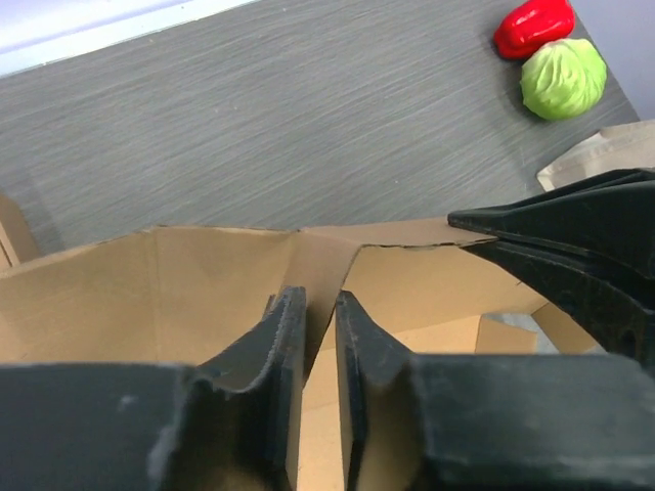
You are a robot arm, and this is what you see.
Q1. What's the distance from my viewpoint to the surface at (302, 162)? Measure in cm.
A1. I'd say 44.6 cm.

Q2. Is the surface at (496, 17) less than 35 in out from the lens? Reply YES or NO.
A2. YES

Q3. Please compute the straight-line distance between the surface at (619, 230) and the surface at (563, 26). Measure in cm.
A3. Best guess: 52.8 cm.

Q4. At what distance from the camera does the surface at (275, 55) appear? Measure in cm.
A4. That's 46.1 cm.

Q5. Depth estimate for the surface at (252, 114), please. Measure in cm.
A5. 44.0 cm.

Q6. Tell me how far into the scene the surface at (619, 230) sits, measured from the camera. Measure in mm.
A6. That's 109 mm.

